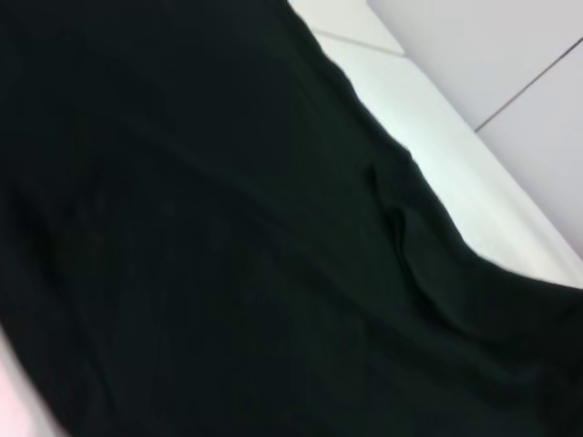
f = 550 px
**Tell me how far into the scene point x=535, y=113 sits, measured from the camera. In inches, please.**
33.8 in.

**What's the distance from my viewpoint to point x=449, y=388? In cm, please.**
37.6 cm.

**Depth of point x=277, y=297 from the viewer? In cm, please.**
32.2 cm.

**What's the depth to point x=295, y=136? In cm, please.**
46.8 cm.

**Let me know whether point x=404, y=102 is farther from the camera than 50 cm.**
Yes.

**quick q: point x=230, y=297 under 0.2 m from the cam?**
No.

